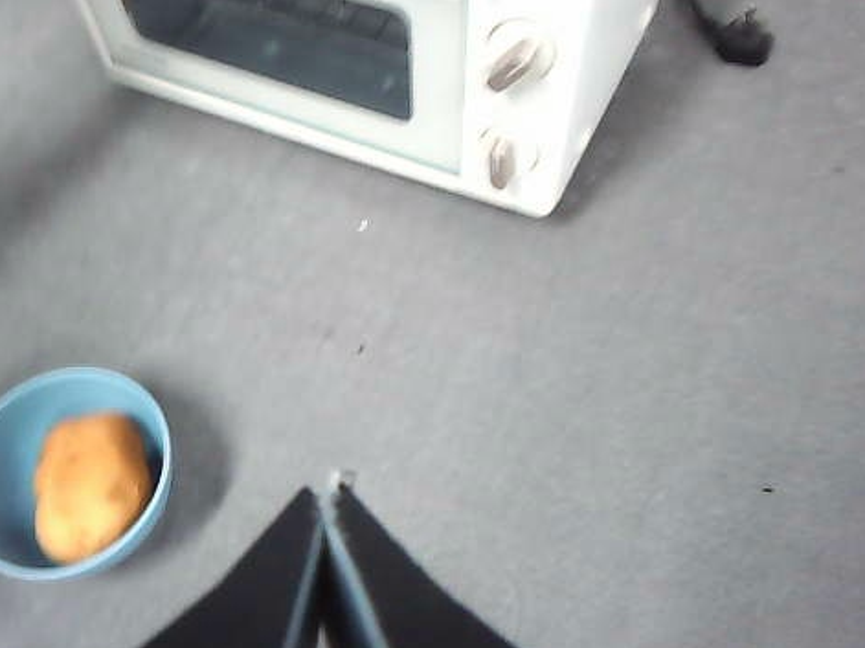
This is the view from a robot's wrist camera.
> What's the grasp width for the smooth orange-brown potato? I need it in centimeters. Return JSON.
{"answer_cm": 6.2}
